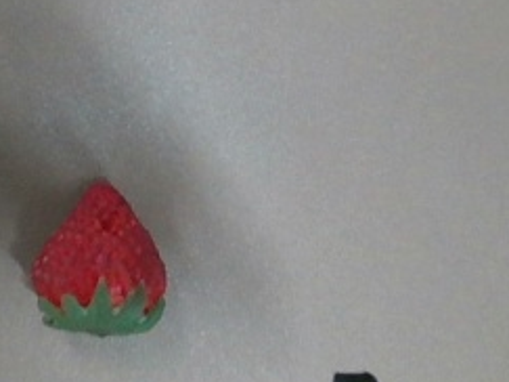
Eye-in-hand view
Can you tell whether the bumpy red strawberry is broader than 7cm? Nope.
